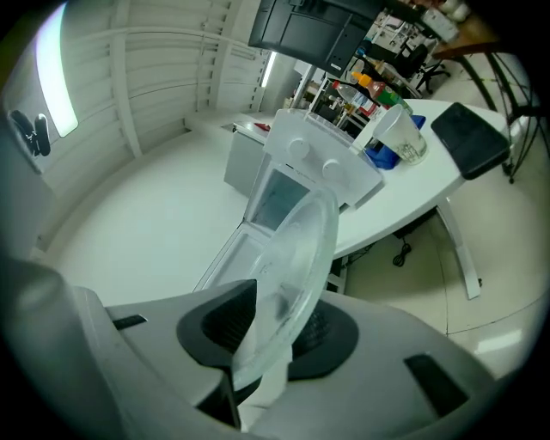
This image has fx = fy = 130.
what is distance of the surface at <180, 142> to the camera
Give it in mm. Write numbers in words.
one thousand four hundred fifty-five millimetres
How far does the camera sit from the open microwave? Give it in mm. Write numbers in words.
two hundred sixty-eight millimetres
